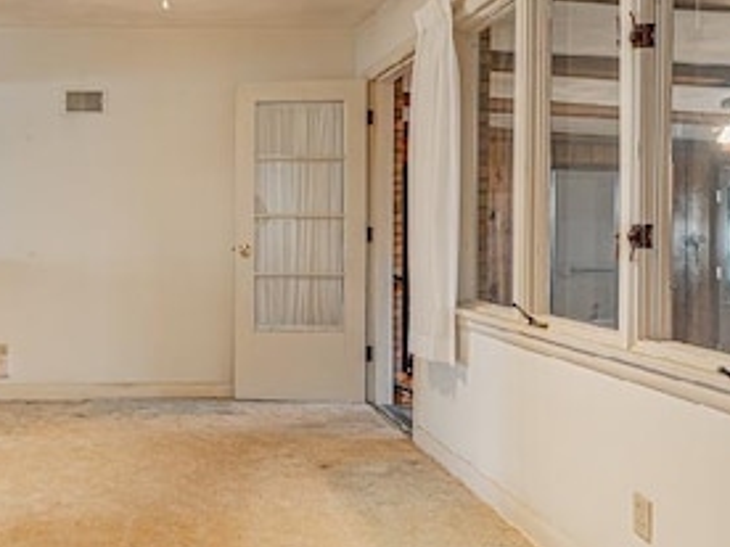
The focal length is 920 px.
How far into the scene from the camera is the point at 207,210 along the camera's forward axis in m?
5.85

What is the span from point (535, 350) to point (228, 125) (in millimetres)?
3038

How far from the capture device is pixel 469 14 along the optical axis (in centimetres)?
404

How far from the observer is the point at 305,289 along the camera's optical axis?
19.2ft

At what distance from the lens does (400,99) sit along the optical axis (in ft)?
19.5

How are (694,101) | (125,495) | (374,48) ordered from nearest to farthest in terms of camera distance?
(694,101) → (125,495) → (374,48)

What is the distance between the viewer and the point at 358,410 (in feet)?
18.4

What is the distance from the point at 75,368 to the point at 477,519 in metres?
3.02

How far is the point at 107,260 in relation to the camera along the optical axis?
225 inches

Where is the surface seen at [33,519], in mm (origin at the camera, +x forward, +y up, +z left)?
(3313, -920, 1229)

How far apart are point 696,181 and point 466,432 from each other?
176 centimetres

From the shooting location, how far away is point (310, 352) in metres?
5.82

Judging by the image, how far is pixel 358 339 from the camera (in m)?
5.84

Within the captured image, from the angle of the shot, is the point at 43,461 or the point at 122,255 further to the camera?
the point at 122,255

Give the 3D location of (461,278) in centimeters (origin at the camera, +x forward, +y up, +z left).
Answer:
(435, -2, -41)

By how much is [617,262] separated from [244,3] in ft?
9.91

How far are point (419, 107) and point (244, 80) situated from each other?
6.18ft

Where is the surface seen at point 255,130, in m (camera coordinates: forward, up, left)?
(5.70, 0.89, 0.69)

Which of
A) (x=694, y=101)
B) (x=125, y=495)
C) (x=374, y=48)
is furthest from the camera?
(x=374, y=48)

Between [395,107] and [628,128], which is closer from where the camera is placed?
[628,128]

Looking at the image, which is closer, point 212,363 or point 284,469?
point 284,469

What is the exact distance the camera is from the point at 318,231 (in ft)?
19.2

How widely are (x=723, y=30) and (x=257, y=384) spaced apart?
3.75 meters
